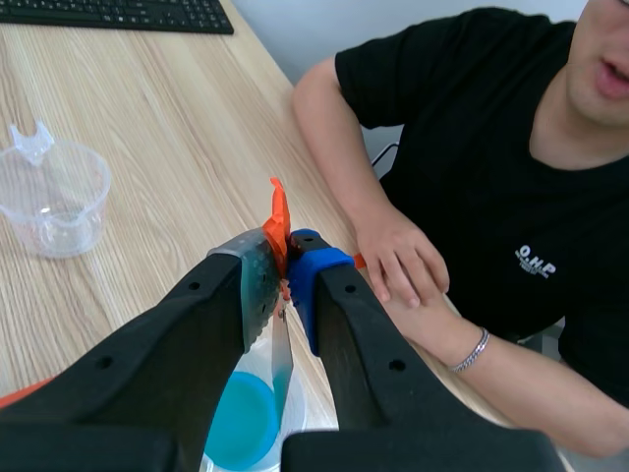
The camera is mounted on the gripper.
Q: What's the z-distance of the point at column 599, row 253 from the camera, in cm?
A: 46
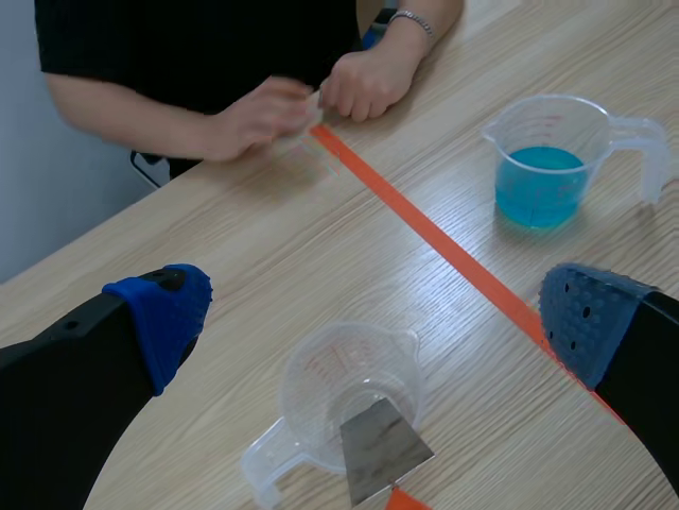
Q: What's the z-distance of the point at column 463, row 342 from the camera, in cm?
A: 34
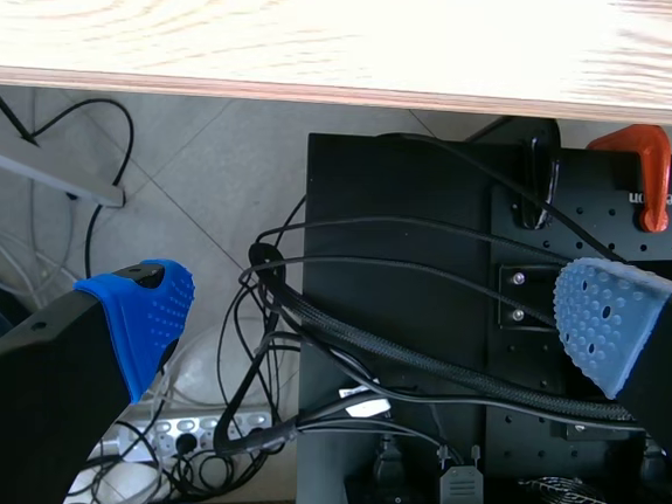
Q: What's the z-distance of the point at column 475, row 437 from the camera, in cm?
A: 39
